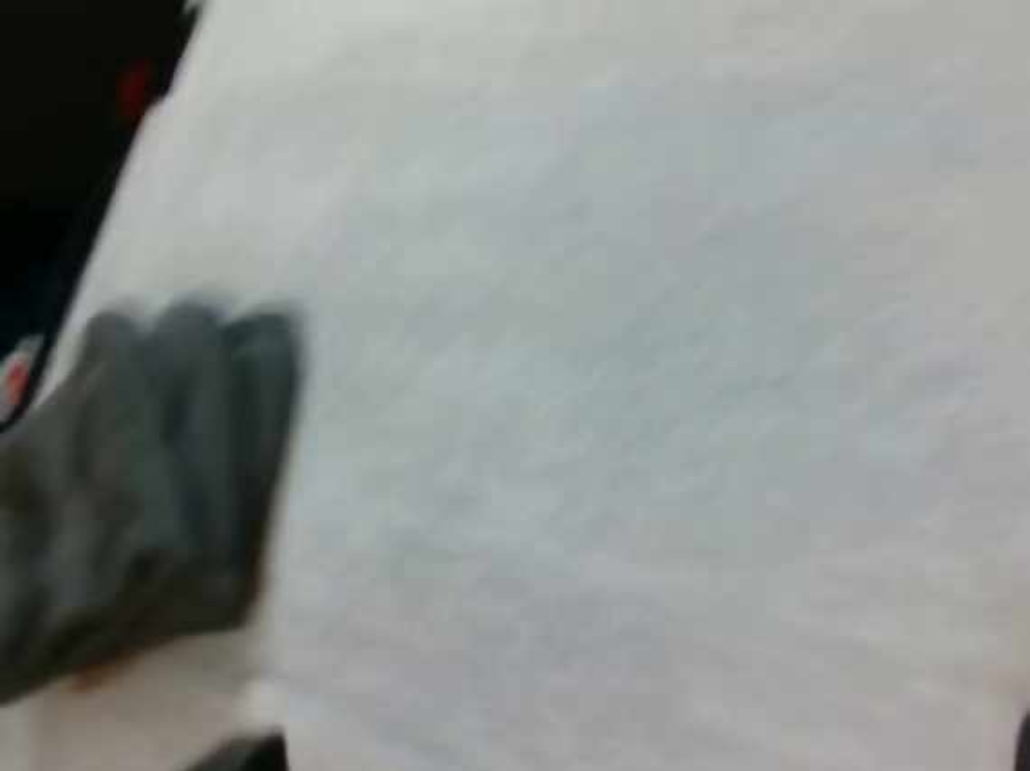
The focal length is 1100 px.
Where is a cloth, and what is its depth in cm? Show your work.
Location: (138, 479)
Edge pixels: (149, 333), (149, 647)
Size in pixels = 647 − 333 = 314 px
Real size ≈ 15.1 cm
Depth = focal length × real size / size in pixels = 1100 × 15.1 / 314 = 52.9 cm
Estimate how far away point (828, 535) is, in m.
0.354
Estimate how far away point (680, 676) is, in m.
0.373
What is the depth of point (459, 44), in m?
0.530
